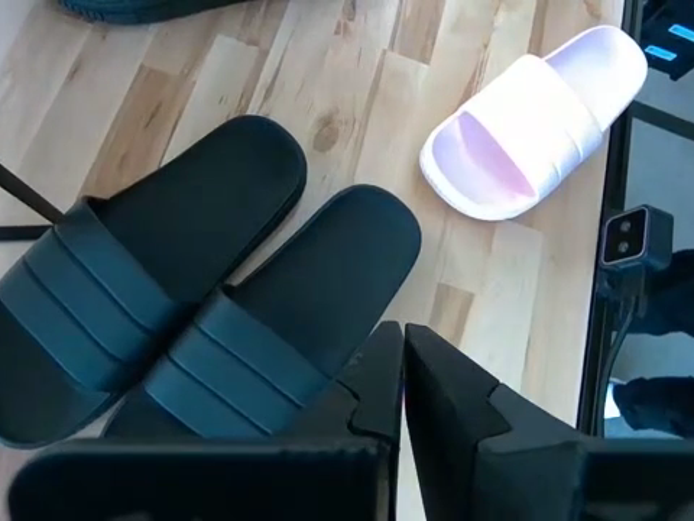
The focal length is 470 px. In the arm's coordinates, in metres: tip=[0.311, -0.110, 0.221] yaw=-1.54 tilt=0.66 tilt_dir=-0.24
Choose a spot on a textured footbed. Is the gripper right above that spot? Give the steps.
Textured footbed: at (195, 216)
Where the gripper would land: (315, 382)
Offset right in the image ≈ -0.085 m
Offset up in the image ≈ 0.103 m
Image right, in the arm's axes = (cos(yaw), sin(yaw)) = (cos(-1.54), sin(-1.54)) = (0.031, -1.000)
Image up, in the arm's axes = (-sin(yaw), cos(yaw)) = (1.000, 0.031)
Move = offset right · image right + offset up · image up = -0.085 · (0.031, -1.000) + 0.103 · (1.000, 0.031) = (0.100, 0.088) m
Goal = tip + move = (0.311, -0.110) + (0.100, 0.088) = (0.411, -0.022) m
Length of the move = √(0.100² + 0.088²) = 0.133 m
Lined up (within 0.02 m)? 0.133 ≥ 0.02, so no
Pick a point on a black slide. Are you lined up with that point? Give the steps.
Black slide: at (93, 303)
Where the gripper would land: (315, 382)
Offset right in the image ≈ -0.131 m
Offset up in the image ≈ 0.039 m
Image right, in the arm's axes = (cos(yaw), sin(yaw)) = (cos(-1.54), sin(-1.54)) = (0.031, -1.000)
Image up, in the arm's axes = (-sin(yaw), cos(yaw)) = (1.000, 0.031)
Move = offset right · image right + offset up · image up = -0.131 · (0.031, -1.000) + 0.039 · (1.000, 0.031) = (0.035, 0.132) m
Goal = tip + move = (0.311, -0.110) + (0.035, 0.132) = (0.346, 0.022) m
Length of the move = √(0.035² + 0.132²) = 0.137 m
Lined up (within 0.02 m)? 0.137 ≥ 0.02, so no
